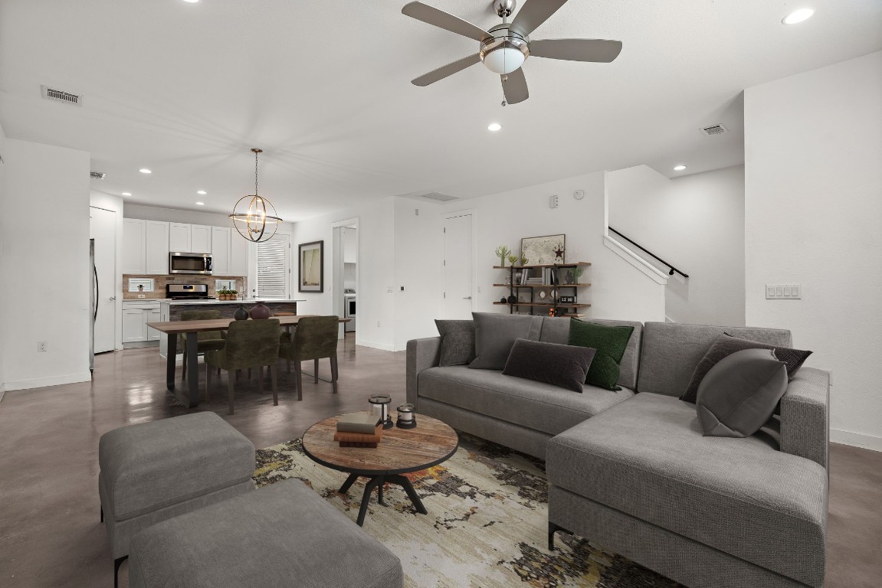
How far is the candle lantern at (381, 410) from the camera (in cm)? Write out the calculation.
Edges: (384, 394), (384, 428)
Physical span ~ 17.7 cm
Span in the image = 428 - 394 = 34 px
Focal length ~ 400 px
Distance = focal length * physical span / span in the image = 400 * 17.7 / 34 = 208.2 cm
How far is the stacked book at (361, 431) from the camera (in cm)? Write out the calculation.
Edges: (335, 429), (383, 429)
Physical span ~ 20.9 cm
Span in the image = 383 - 335 = 48 px
Distance = focal length * physical span / span in the image = 400 * 20.9 / 48 = 174.2 cm
